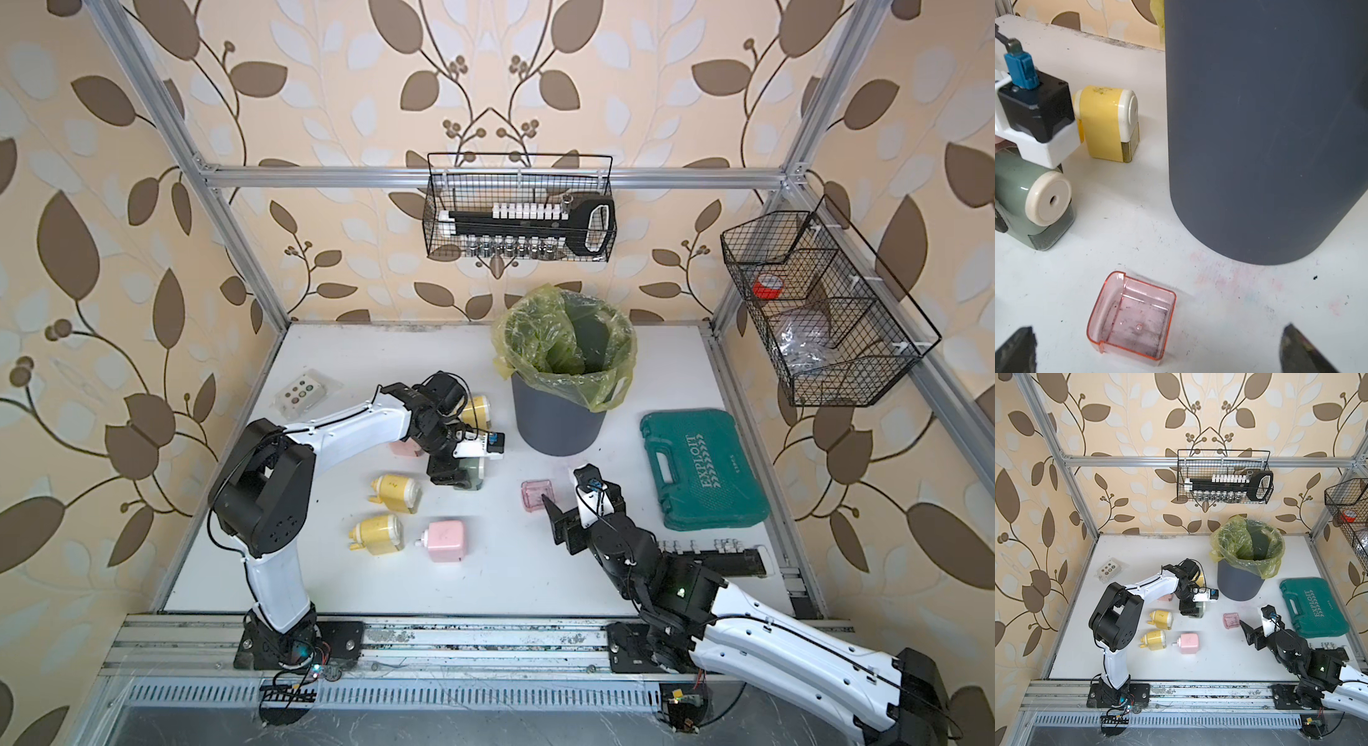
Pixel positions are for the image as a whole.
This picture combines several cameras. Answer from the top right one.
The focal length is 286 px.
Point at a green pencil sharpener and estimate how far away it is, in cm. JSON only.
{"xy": [1026, 194], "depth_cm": 24.0}
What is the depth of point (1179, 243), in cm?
30.7
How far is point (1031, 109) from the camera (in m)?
0.161
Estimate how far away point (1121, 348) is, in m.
0.229
